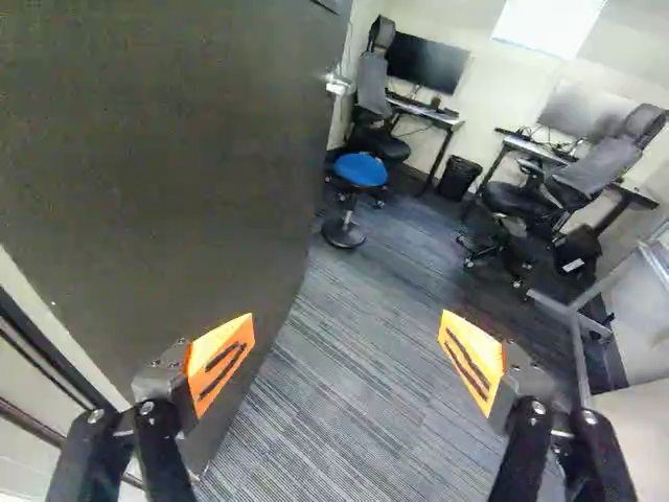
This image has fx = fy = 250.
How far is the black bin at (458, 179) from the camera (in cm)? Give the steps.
Physical size ≈ 31.0 cm
Opposite edges: (443, 173), (470, 185)
Apparent size = √((470 − 443)² + (185 − 173)²) = 30 px
Distance = focal length × physical size / apparent size = 250 × 31.0 / 30 = 258.3 cm
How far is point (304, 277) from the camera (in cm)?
146.8
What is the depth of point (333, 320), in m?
1.29
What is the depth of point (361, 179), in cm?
138.3
